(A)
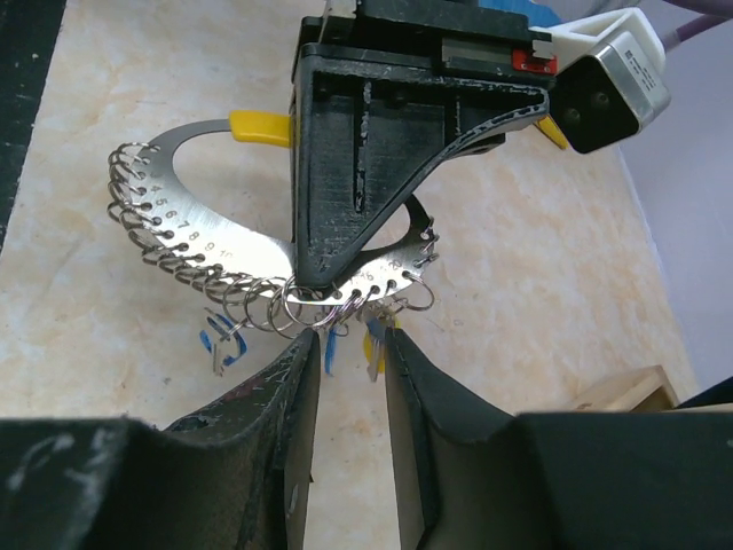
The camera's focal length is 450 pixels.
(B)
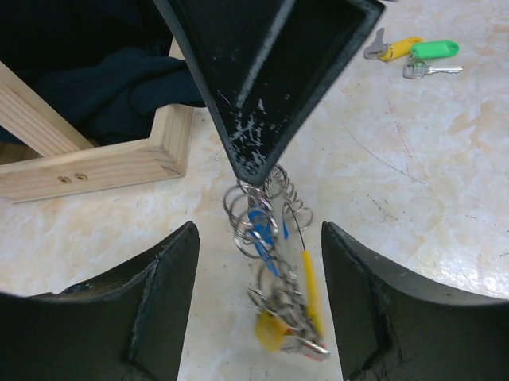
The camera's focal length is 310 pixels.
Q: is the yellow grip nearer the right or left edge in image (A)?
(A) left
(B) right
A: (A)
